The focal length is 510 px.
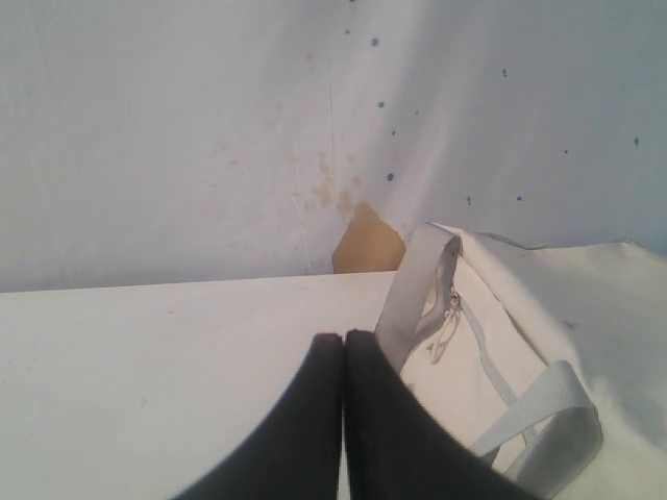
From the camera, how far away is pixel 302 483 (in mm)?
62

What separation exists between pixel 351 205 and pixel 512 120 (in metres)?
0.26

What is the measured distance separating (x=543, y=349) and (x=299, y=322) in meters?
0.37

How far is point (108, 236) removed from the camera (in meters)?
0.81

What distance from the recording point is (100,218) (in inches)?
31.48

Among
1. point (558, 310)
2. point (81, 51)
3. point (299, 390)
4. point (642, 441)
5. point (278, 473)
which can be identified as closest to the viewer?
point (278, 473)

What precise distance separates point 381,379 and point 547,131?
71.8cm

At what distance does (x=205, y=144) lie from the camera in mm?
752

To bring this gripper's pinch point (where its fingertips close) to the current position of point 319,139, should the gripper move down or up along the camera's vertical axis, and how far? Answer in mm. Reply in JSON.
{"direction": "up", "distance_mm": 160}

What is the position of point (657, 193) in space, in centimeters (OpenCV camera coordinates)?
(47.2, -5.0, 75.2)

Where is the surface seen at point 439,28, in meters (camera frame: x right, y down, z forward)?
(0.143, -0.264, 0.687)

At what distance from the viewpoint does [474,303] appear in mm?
428

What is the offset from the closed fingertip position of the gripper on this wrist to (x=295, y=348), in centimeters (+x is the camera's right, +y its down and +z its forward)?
(-4.3, 10.7, 46.8)

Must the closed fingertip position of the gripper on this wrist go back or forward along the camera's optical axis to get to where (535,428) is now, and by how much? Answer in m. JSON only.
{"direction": "forward", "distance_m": 0.157}

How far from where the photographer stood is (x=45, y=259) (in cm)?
82.9

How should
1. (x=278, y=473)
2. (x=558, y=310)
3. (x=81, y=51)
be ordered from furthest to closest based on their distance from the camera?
1. (x=81, y=51)
2. (x=558, y=310)
3. (x=278, y=473)

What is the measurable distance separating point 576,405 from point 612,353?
108 millimetres

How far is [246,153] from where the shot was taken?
755mm

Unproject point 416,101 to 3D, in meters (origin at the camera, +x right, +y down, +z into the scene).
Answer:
(0.118, -0.176, 0.720)

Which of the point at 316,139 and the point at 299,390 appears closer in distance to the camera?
the point at 299,390

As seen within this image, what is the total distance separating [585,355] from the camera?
294 mm

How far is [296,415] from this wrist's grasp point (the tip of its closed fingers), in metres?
0.04

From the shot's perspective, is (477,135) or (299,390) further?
(477,135)

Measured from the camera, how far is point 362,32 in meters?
0.69

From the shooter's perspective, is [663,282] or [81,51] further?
[81,51]

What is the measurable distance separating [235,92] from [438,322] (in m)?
0.44
